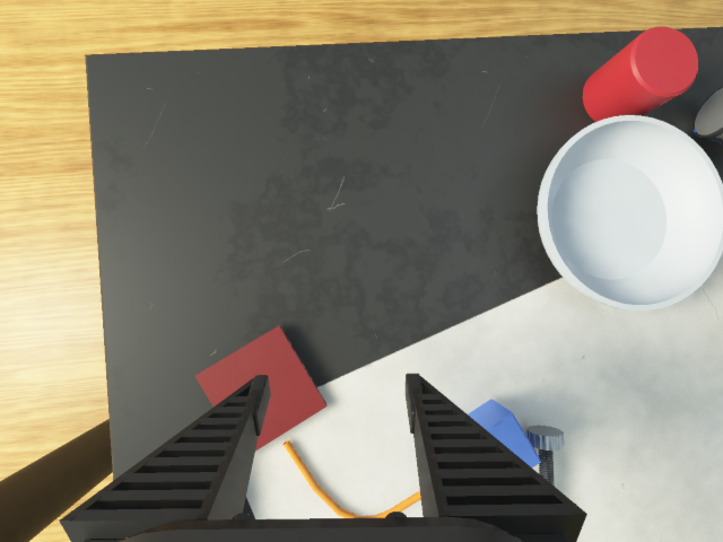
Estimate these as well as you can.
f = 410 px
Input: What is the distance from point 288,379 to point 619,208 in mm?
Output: 222 mm
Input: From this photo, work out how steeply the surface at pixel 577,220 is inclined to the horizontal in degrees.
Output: 0 degrees
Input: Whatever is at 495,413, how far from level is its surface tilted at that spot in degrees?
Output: 90 degrees
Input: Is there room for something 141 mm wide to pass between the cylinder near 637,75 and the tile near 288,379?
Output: yep
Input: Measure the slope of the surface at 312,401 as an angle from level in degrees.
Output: 0 degrees
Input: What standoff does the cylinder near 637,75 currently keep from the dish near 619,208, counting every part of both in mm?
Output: 4 mm
